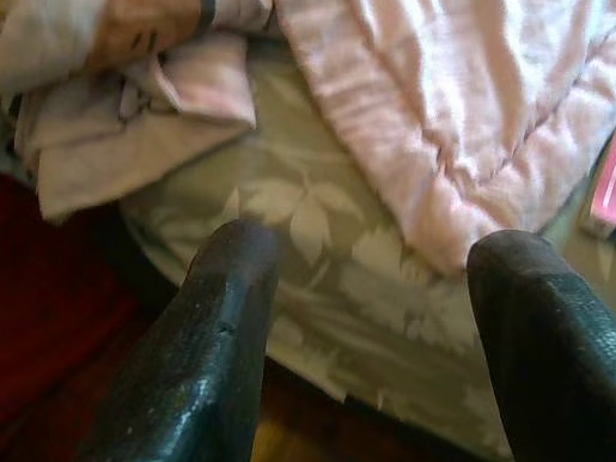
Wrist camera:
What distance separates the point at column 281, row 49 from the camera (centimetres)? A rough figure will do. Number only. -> 35
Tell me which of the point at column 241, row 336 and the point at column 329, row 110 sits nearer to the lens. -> point at column 241, row 336
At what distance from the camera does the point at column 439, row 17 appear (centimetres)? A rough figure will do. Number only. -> 36
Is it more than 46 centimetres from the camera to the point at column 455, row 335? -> no
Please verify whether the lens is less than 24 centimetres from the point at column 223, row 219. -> no
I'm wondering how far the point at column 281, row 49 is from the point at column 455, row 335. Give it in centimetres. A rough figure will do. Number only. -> 24
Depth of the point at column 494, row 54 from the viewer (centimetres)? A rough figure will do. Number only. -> 35
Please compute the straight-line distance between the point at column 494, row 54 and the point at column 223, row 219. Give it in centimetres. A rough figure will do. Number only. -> 23
